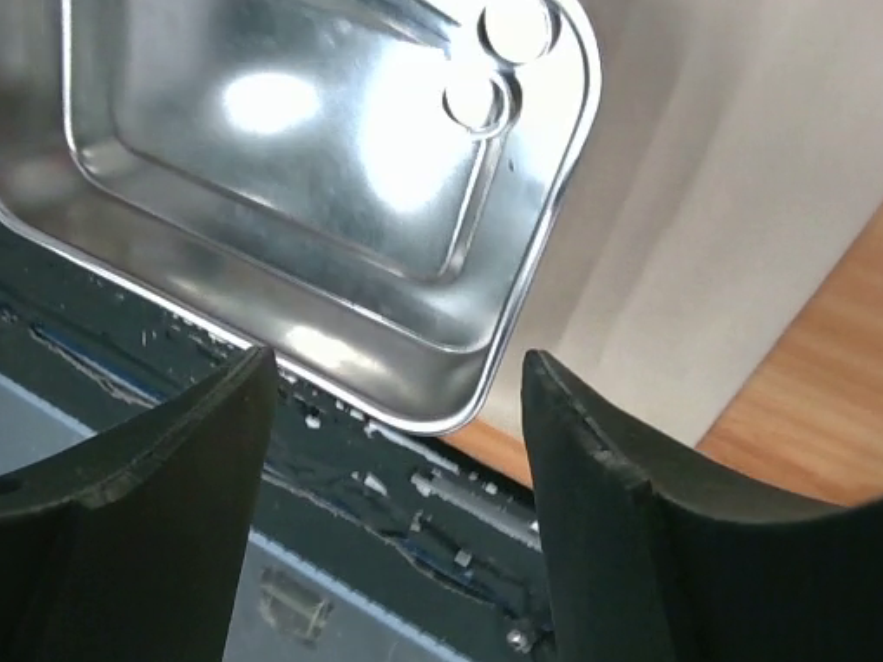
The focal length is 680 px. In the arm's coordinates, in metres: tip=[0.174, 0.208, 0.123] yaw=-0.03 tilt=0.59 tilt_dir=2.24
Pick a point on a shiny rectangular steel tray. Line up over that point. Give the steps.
Shiny rectangular steel tray: at (297, 120)
Spot straight below the gripper: (527, 217)
Offset right in the image ≈ -0.094 m
Offset up in the image ≈ 0.027 m
Image right, in the arm's axes = (cos(yaw), sin(yaw)) = (cos(-0.03), sin(-0.03)) = (1.000, -0.030)
Image up, in the arm's axes = (-sin(yaw), cos(yaw)) = (0.030, 1.000)
Move = offset right × image right + offset up × image up = -0.094 × (1.000, -0.030) + 0.027 × (0.030, 1.000) = (-0.093, 0.030) m
New position = tip + move = (0.174, 0.208) + (-0.093, 0.030) = (0.081, 0.238) m
Length of the move = √((-0.093)² + 0.030²) = 0.098 m
Lined up to begin with (within 0.02 m)? 0.098 ≥ 0.02, so no
